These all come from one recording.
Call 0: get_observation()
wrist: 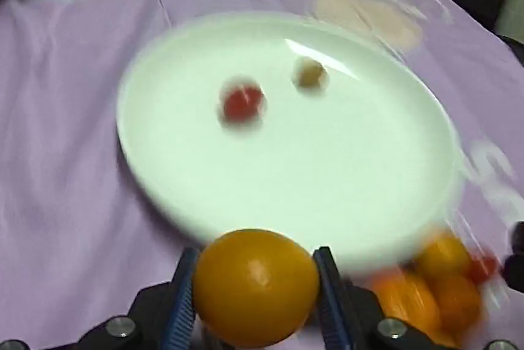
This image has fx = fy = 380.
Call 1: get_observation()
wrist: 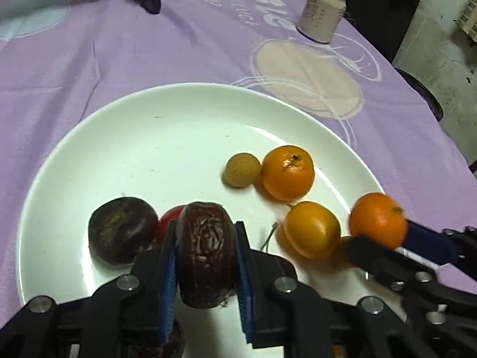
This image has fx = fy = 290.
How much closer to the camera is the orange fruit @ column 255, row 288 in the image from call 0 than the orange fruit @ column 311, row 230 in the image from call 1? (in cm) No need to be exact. 7 centimetres
